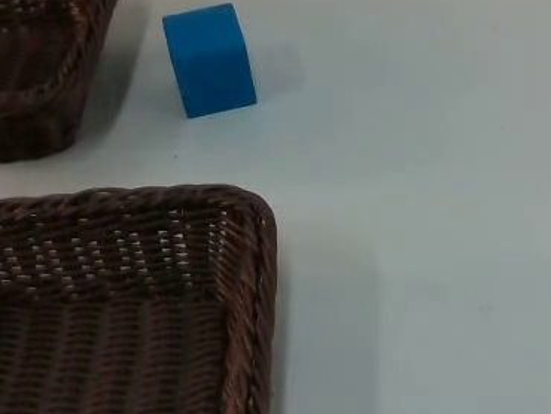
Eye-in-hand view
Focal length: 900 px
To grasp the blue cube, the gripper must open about 4.9 centimeters.
